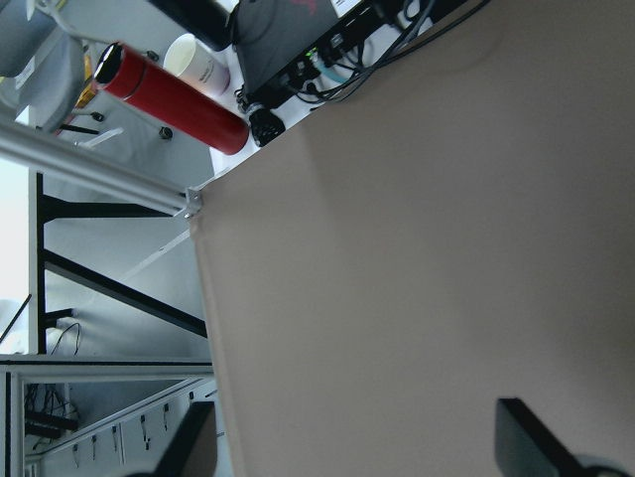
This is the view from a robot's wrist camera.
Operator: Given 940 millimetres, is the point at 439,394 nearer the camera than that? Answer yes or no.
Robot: yes
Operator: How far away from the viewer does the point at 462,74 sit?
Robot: The point at 462,74 appears at a camera distance of 46.0 centimetres.
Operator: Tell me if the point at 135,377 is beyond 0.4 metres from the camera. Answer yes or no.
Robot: yes
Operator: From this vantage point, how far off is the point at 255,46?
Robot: In camera coordinates, the point at 255,46 has a depth of 62.2 centimetres.
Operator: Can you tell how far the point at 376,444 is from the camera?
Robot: The point at 376,444 sits 42.2 centimetres from the camera.
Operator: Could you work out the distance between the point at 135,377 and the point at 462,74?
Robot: From the point at 135,377 to the point at 462,74 it is 97.5 centimetres.
